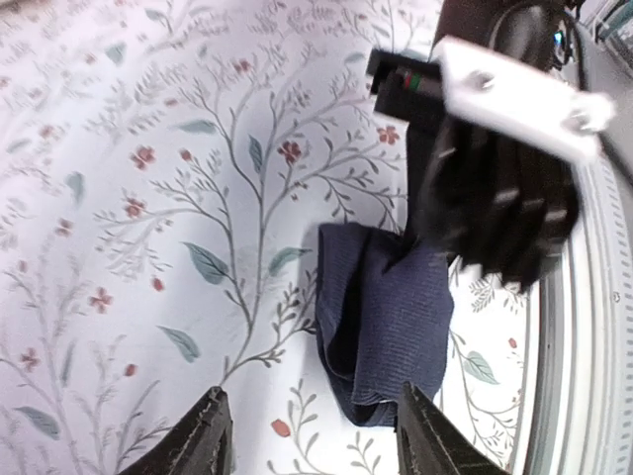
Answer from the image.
(1) Please report the distance between the lens and the spot at (81, 376). Answer in millimeters. Roughly is fine.
Solution: 142mm
(2) If you measured from the camera, would the spot at (405, 432) or the spot at (396, 311) be closer?
Solution: the spot at (405, 432)
(3) Less than 100mm from the camera: is that where the spot at (220, 218) is?
Solution: no
(4) Tell me the distance from the viewpoint to the spot at (319, 142). Answer in millimeters. Roughly is fine.
Solution: 219mm
